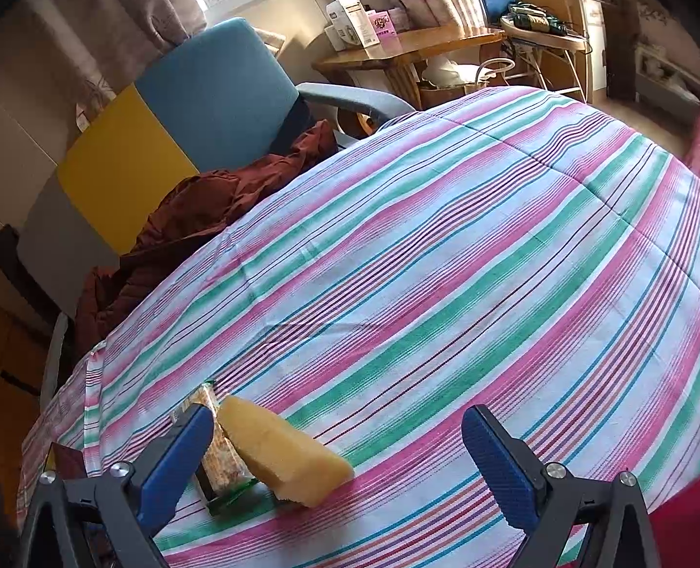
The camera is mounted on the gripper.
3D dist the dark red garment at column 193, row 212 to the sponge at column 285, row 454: 448 millimetres
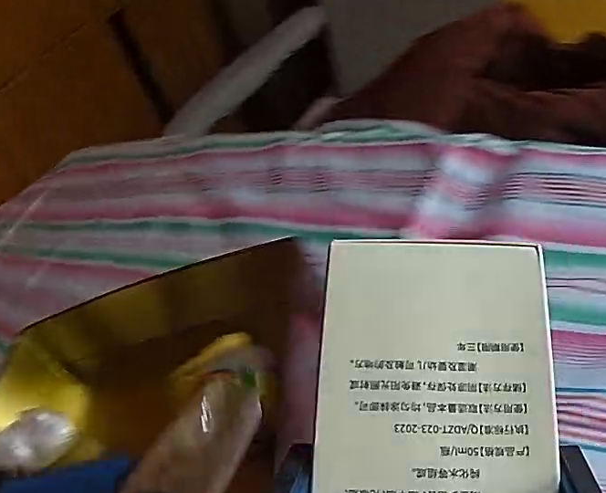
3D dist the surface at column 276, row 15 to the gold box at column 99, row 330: 919 millimetres
